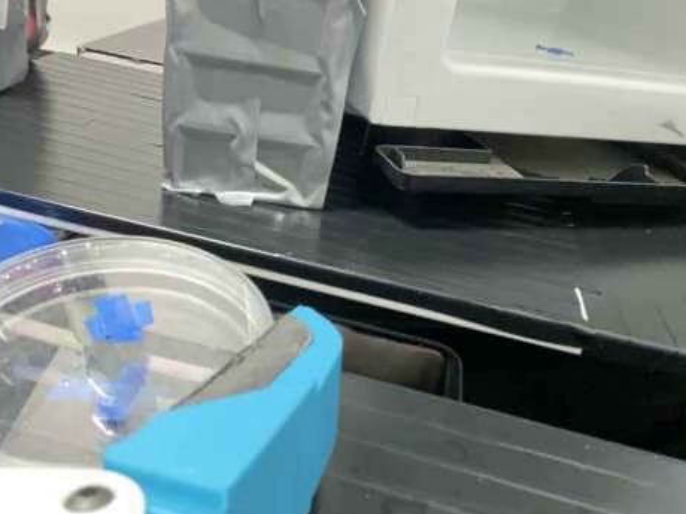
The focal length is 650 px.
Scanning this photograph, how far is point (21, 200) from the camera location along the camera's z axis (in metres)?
0.32

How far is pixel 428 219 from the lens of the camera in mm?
361

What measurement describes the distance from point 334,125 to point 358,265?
7.3 centimetres

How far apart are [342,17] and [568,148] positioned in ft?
0.73

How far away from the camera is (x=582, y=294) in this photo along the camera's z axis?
31.8 centimetres

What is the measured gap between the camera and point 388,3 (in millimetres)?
327

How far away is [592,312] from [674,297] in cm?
5.5

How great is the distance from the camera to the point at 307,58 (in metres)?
0.31

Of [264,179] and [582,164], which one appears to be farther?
[582,164]

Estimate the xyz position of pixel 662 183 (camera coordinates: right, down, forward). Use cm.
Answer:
(18.9, -4.3, 40.2)

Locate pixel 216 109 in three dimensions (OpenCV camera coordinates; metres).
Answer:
(-0.063, -0.074, 0.322)

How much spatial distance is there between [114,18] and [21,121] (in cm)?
75.1

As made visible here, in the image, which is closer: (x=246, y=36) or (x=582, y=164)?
(x=246, y=36)

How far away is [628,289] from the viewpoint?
330 mm

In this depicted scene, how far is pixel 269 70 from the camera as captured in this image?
1.027 feet

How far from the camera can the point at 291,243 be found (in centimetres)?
31.6

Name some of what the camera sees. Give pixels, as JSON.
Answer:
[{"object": "petri dish", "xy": [15, 337]}]
